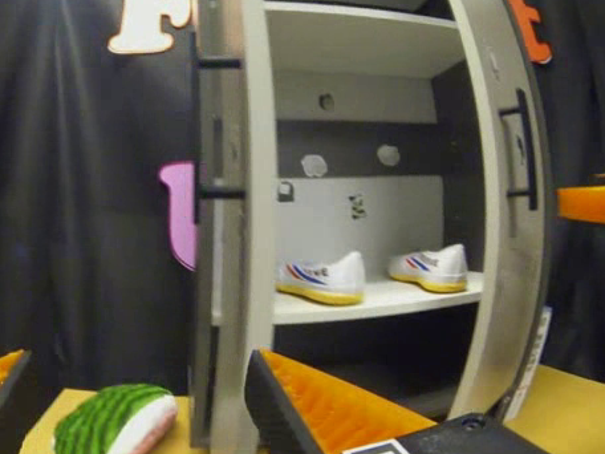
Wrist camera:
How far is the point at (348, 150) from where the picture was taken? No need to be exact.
30 inches.
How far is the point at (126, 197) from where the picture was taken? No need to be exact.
34 inches.
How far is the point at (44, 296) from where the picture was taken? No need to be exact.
30 inches.
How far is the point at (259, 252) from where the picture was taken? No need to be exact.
9 inches.
